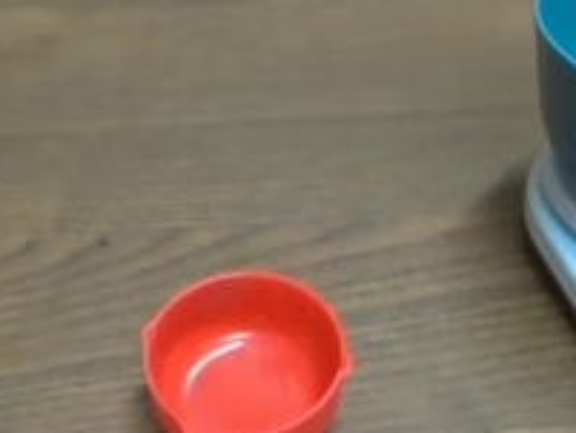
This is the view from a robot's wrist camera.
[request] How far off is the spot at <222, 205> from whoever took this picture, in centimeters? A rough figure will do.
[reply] It's about 42 centimeters away.
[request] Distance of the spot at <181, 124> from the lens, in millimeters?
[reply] Looks like 471 millimeters.
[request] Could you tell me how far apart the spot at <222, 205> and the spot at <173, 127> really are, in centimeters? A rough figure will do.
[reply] Around 7 centimeters.
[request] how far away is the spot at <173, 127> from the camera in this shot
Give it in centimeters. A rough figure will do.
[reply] About 47 centimeters from the camera.
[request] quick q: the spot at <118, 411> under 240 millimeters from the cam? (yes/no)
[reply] No.
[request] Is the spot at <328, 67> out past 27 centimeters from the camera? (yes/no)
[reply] Yes.
